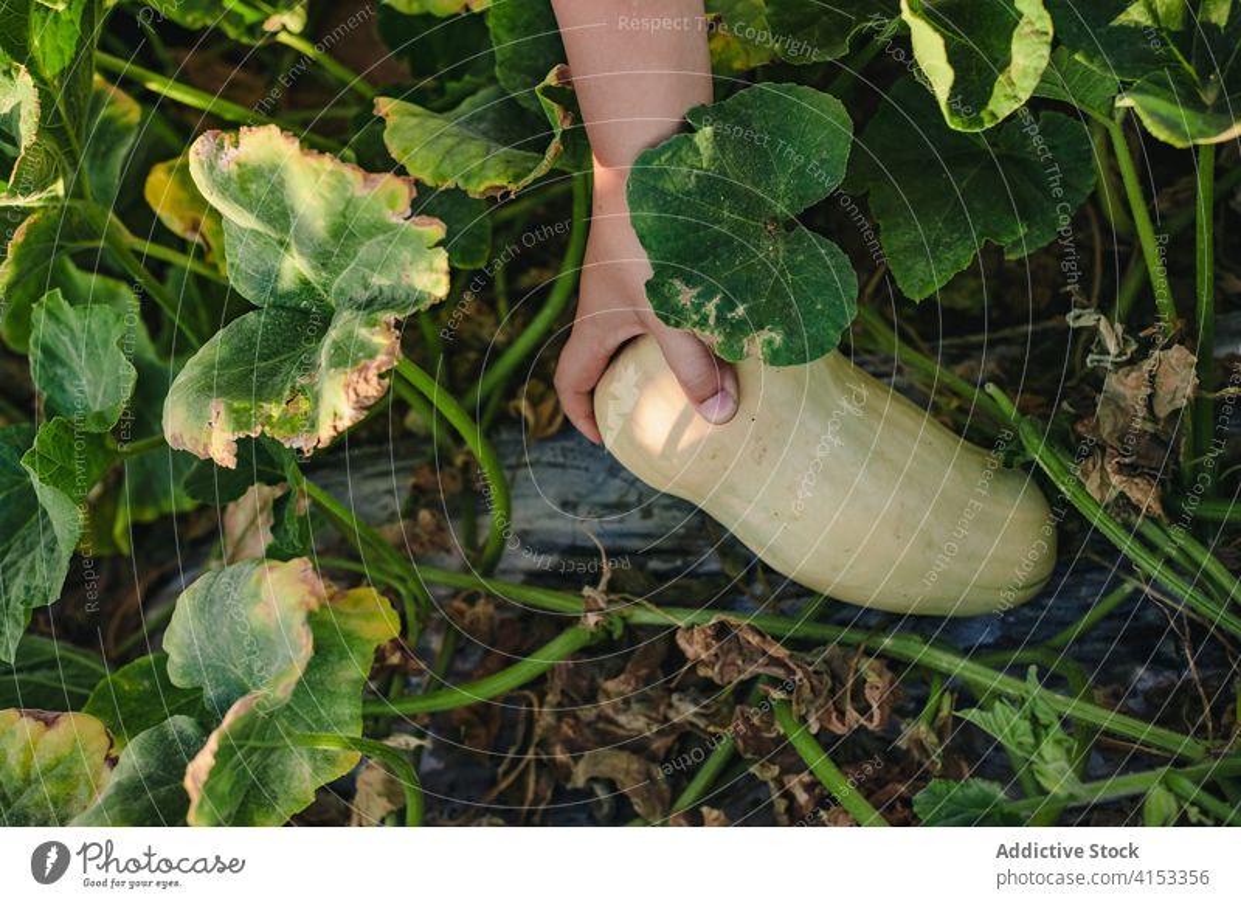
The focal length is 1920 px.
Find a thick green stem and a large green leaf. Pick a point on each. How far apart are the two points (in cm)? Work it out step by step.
Thick green stem: at (838, 633), depth ≈ 97.3 cm
Large green leaf: at (303, 295), depth ≈ 89.3 cm
Gap in the image plane ≈ 30.6 cm
Depth gap = 97.3 − 89.3 = 8.0 cm
Straight-line distance = √(gap in the image plane² + depth gap²) = √(30.6² + 8.0²) = 31.6 cm
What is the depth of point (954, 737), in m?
0.978
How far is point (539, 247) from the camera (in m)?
1.091
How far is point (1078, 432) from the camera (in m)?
0.970
